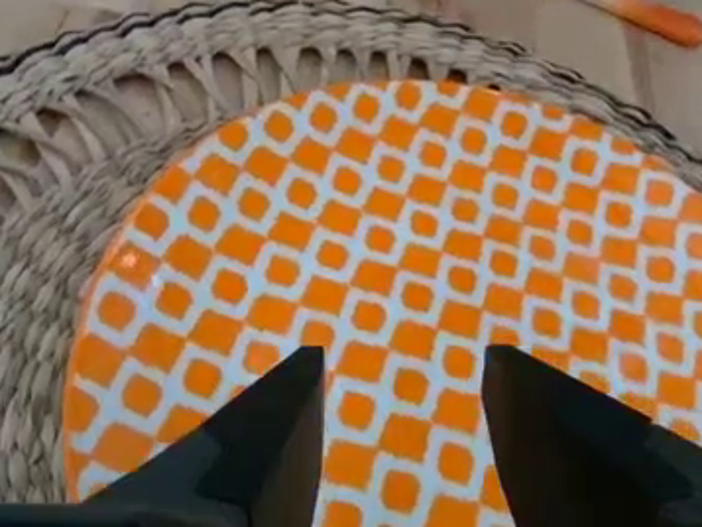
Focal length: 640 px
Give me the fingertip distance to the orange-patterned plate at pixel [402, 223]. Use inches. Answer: 4.1 inches.
